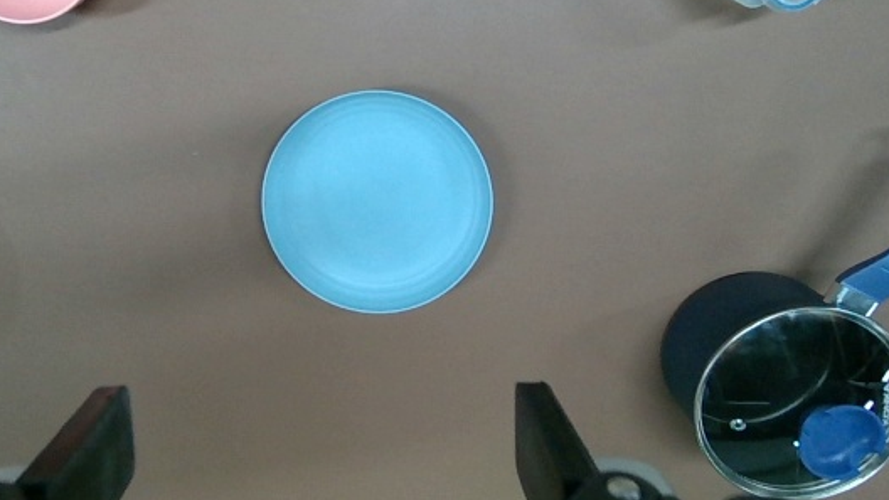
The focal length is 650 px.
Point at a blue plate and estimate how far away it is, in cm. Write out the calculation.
Pixel: (377, 187)
Endpoints: (263, 202), (492, 202)
Span in pixels = 492 − 263 = 229 px
True span ≈ 20.1 cm
Distance from the camera = focal length × true span / span in pixels = 650 × 20.1 / 229 = 57.1 cm
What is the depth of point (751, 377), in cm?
56.9
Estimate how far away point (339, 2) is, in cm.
55.2
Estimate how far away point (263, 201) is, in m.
0.58
